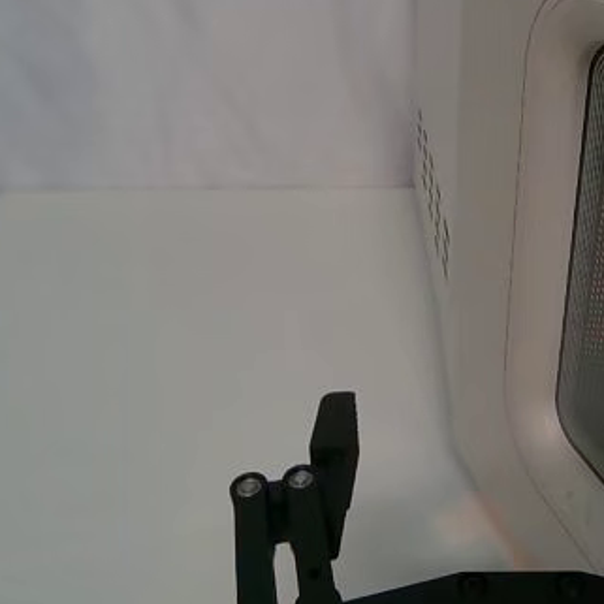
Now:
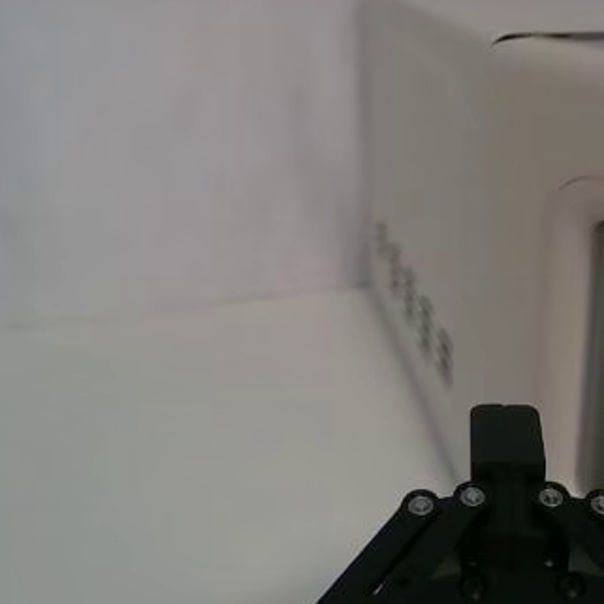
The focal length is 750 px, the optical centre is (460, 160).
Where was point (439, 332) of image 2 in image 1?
[444, 220]
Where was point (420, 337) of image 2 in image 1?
[435, 231]
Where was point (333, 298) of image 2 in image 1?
[375, 195]
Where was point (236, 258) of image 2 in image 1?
[274, 142]
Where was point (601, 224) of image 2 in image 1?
[595, 54]
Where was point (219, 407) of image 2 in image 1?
[223, 287]
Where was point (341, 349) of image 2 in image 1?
[368, 245]
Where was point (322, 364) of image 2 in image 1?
[343, 258]
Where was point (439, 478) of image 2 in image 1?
[436, 391]
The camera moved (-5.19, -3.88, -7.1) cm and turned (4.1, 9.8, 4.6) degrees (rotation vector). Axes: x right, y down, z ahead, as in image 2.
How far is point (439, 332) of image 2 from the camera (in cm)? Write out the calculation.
In image 1: (444, 220)
Lens distortion: small
With the camera's turn undone = (444, 220) rotated by (-4.1, -9.8, -4.6) degrees = (321, 282)
Shift in x = 321 - 439 = -118 px
Pixels from centre = 321 - 460 = -139 px
Depth = (focal length × move right - pixels from centre × move ahead) / shift = (750 × (-5.19) - (-139) × (-7.1)) / (-118) = (-3892.5 - 986.9) / (-118) = -4879.4 / (-118) = 41.4 cm
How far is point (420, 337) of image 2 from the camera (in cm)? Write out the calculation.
In image 1: (435, 231)
Lens distortion: small
With the camera's turn undone = (435, 231) rotated by (-4.1, -9.8, -4.6) degrees = (312, 295)
Shift in x = 312 - 420 = -108 px
Pixels from centre = 312 - 460 = -148 px
Depth = (focal length × move right - pixels from centre × move ahead) / shift = (750 × (-5.19) - (-148) × (-7.1)) / (-108) = (-3892.5 - 1050.8) / (-108) = -4943.3 / (-108) = 45.8 cm
